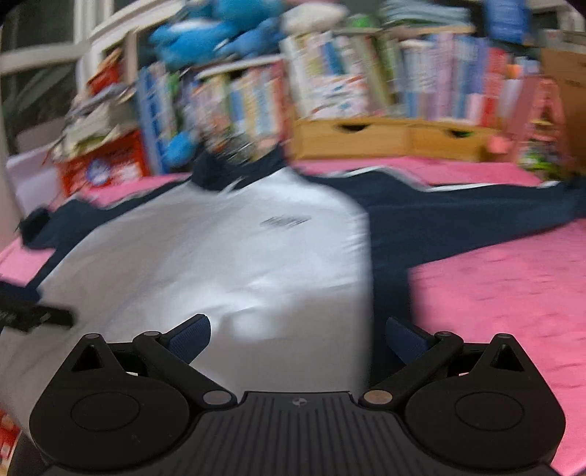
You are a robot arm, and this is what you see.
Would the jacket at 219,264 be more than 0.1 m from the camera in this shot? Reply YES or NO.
YES

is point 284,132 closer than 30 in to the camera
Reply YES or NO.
YES

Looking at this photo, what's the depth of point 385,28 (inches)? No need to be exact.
roughly 17 in

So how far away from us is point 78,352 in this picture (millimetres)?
roughly 62 mm

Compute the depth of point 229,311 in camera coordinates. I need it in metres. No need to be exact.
roughly 0.18 m

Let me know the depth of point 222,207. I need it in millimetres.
roughly 346 mm

